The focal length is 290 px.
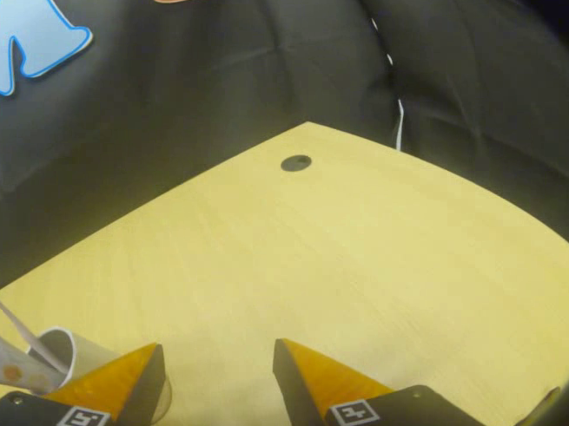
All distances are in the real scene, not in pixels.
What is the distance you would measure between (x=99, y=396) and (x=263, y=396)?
0.510 ft

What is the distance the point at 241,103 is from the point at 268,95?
0.062 meters

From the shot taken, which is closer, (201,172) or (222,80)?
(222,80)

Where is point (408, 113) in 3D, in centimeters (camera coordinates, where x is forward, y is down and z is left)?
(55.4, -24.6, -28.4)

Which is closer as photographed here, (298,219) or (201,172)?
(298,219)

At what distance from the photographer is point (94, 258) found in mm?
391

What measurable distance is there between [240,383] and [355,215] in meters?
0.247

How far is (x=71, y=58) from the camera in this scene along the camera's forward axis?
0.321 meters

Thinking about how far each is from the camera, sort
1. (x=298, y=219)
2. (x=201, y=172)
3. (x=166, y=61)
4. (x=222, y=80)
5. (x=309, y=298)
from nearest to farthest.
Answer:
(x=309, y=298) → (x=298, y=219) → (x=166, y=61) → (x=222, y=80) → (x=201, y=172)

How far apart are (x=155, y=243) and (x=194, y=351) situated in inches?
8.58

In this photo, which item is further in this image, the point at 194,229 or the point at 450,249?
the point at 194,229

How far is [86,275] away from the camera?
0.354 metres

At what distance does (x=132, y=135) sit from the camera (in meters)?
0.453

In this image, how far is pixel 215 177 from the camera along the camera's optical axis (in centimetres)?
52.5

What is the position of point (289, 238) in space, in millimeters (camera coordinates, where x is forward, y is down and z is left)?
(342, 33, -7)

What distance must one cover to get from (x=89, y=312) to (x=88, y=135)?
1.157ft

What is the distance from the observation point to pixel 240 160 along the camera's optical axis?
0.560m

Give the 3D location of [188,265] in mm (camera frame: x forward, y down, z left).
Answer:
(335, 72, 117)

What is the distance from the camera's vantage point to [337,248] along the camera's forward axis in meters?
0.312

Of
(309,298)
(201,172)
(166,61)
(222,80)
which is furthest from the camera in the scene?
(201,172)

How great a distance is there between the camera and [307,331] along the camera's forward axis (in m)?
0.233

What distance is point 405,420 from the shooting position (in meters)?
0.063
